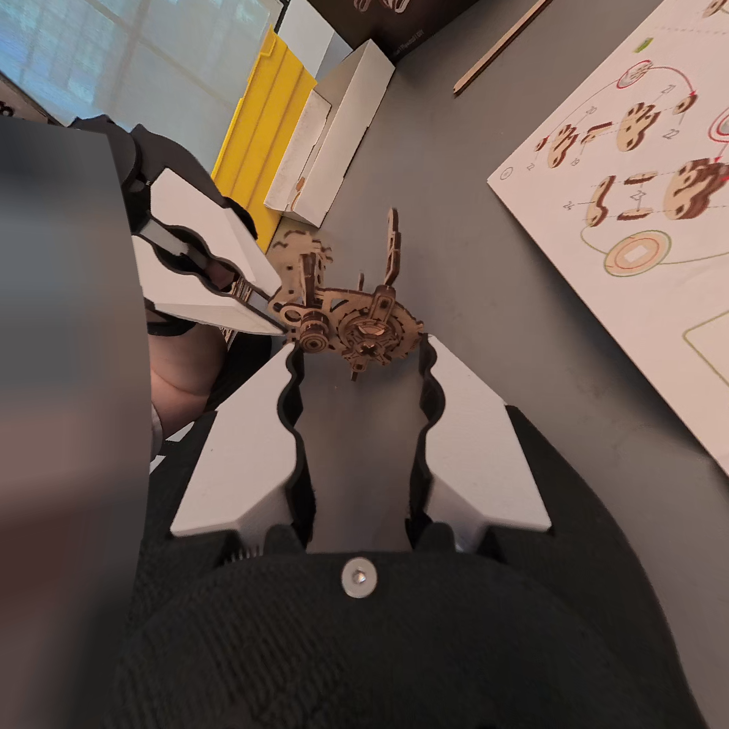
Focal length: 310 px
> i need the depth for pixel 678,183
About 8.9cm
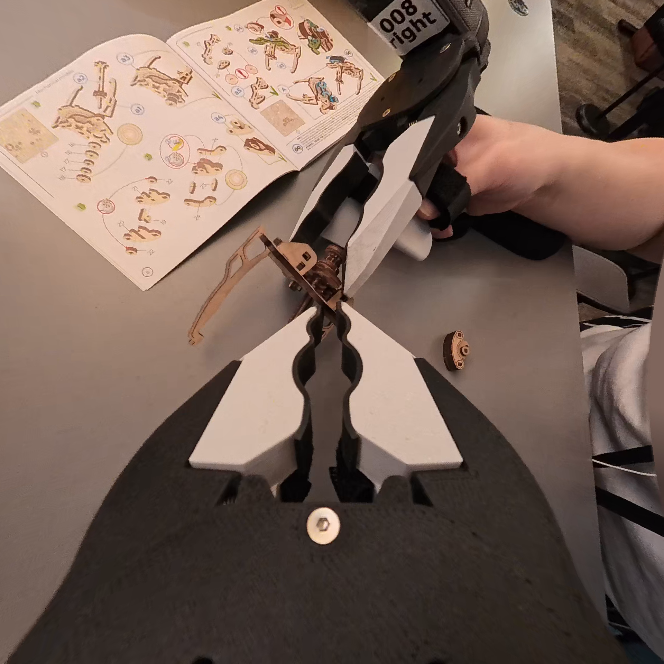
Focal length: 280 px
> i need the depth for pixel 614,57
About 188.3cm
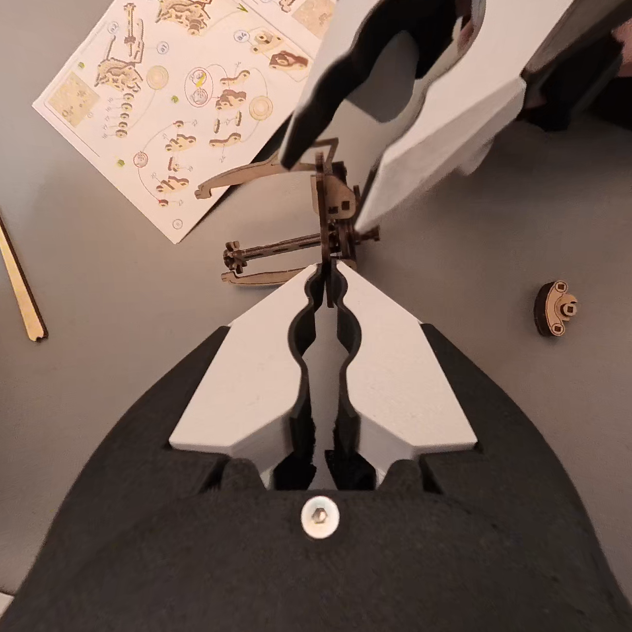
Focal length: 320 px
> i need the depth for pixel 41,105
About 21.2cm
